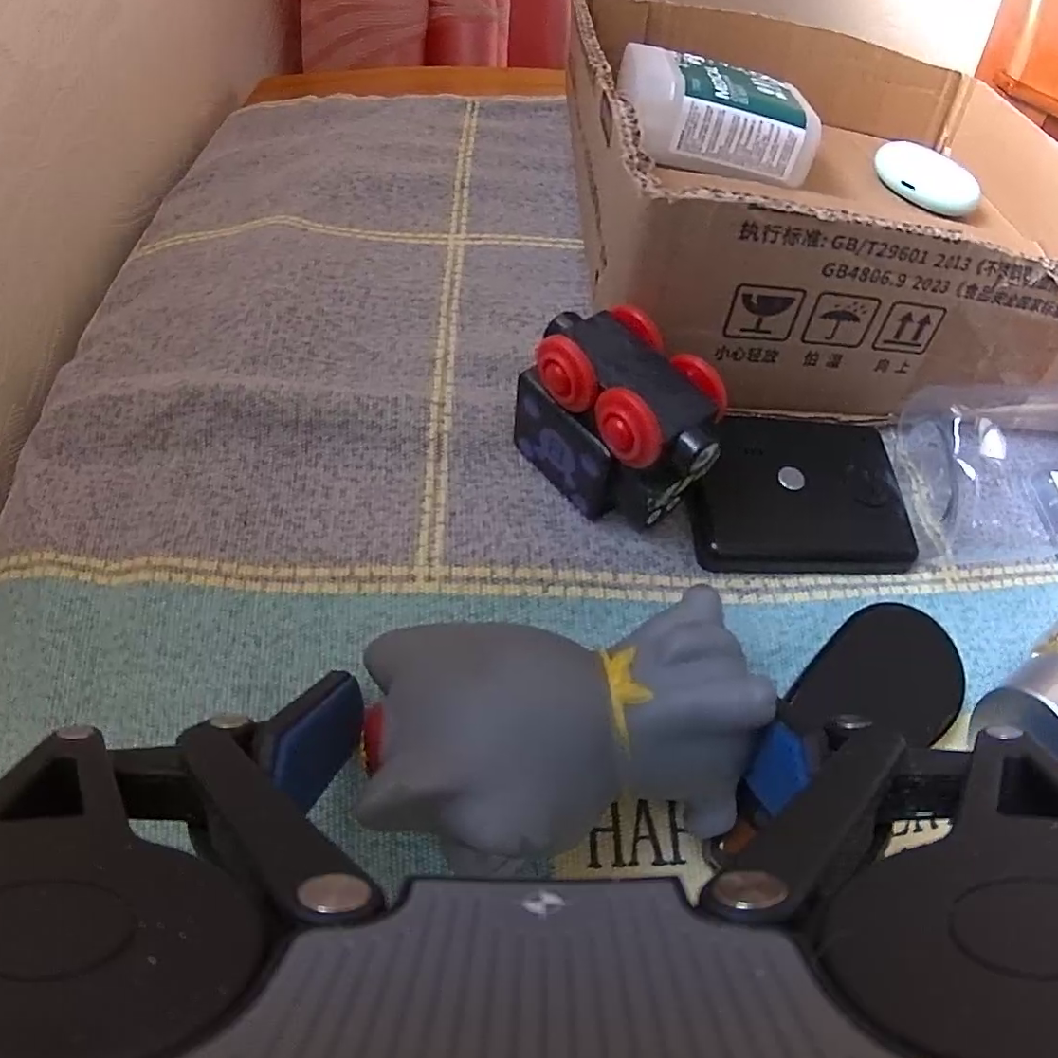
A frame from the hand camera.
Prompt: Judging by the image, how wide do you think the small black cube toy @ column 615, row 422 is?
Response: About 1.9 inches.

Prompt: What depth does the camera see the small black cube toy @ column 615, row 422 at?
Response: About 6.1 inches.

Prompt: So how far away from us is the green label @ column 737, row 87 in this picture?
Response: About 9.7 inches.

